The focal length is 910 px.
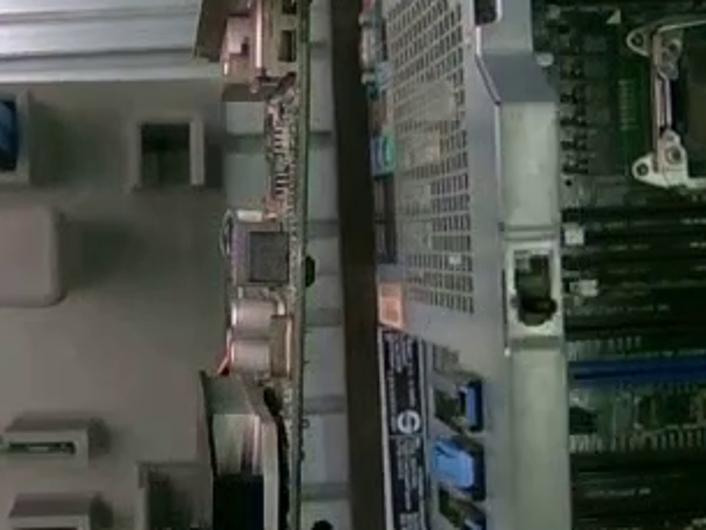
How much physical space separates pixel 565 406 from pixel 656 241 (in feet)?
0.615

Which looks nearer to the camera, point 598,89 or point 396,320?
point 396,320

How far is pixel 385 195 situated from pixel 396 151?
0.083 ft

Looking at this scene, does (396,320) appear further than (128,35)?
No

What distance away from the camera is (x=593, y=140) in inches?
16.41

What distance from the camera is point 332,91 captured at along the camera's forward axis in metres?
0.413

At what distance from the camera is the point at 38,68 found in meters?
0.393

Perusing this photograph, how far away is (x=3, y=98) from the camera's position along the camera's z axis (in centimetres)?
34.8

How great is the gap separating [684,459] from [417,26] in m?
0.233

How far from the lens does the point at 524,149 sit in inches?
10.03

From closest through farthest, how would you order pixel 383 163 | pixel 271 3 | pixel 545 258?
pixel 271 3 → pixel 545 258 → pixel 383 163

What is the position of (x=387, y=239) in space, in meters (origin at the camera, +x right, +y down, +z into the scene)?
(0.013, -0.010, 0.382)

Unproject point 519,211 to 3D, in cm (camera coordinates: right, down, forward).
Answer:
(4.4, -1.4, 25.5)

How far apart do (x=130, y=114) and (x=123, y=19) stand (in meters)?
0.044

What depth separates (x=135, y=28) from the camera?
40.0cm

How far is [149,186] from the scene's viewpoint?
0.383 meters

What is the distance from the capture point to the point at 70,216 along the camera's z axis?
15.40 inches

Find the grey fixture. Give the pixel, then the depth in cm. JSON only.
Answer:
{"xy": [93, 315], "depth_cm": 39.4}

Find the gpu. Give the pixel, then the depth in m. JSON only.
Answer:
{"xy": [269, 477], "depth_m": 0.139}
